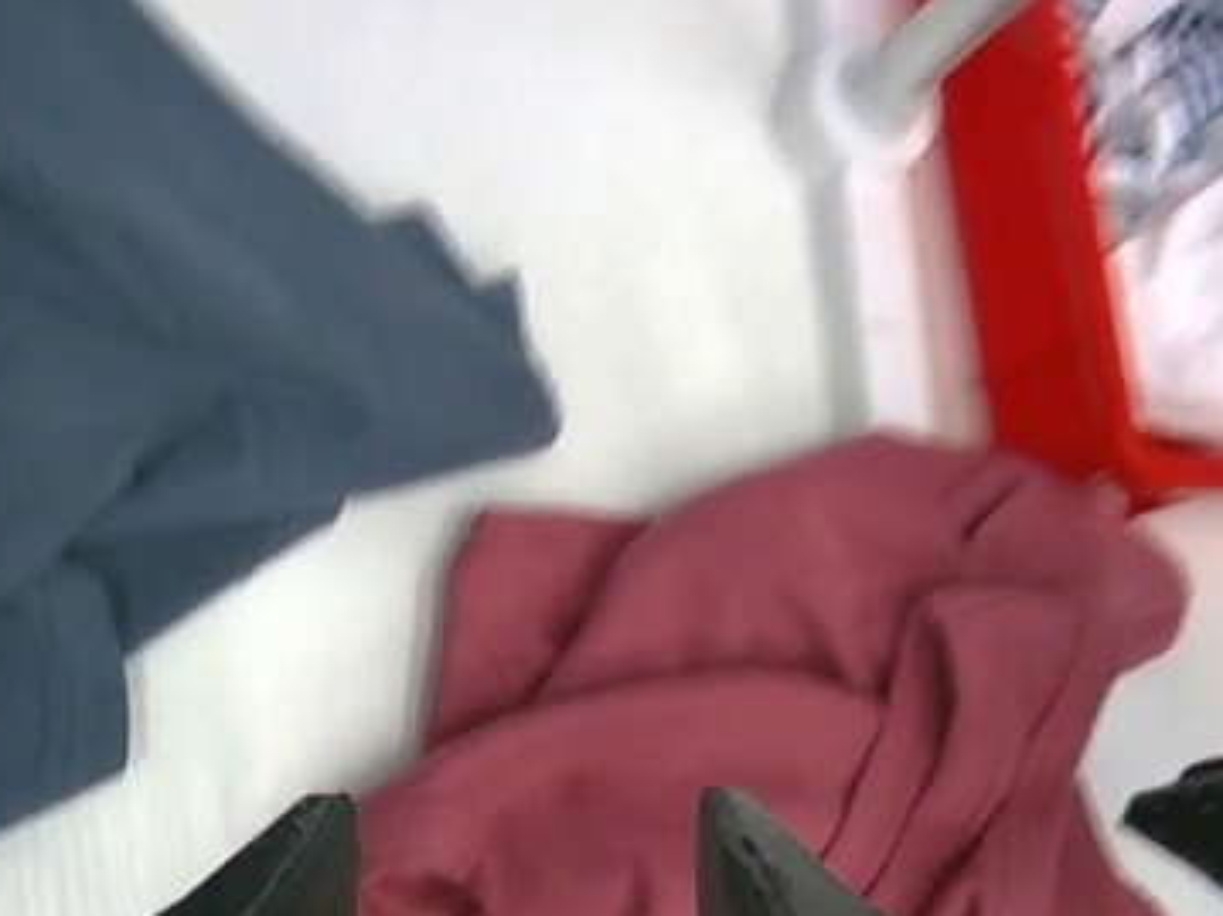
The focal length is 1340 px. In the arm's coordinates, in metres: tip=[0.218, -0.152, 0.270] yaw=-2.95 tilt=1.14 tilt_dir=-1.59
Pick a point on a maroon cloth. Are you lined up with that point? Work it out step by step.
Maroon cloth: at (873, 635)
Where the gripper would land, going straight down: (170, 901)
Offset right in the picture ≈ 0.224 m
Offset up in the picture ≈ 0.091 m
Picture right, in the arm's axes = (cos(yaw), sin(yaw)) = (cos(-2.95), sin(-2.95)) = (-0.982, -0.190)
Picture up, in the arm's axes = (-sin(yaw), cos(yaw)) = (0.190, -0.982)
Move = offset right × picture right + offset up × picture up = 0.224 × (-0.982, -0.190) + 0.091 × (0.190, -0.982) = (-0.203, -0.132) m
New position = tip + move = (0.218, -0.152) + (-0.203, -0.132) = (0.015, -0.284) m
Length of the move = √((-0.203)² + (-0.132)²) = 0.242 m
Lined up (within 0.02 m)? 0.242 ≥ 0.02, so no
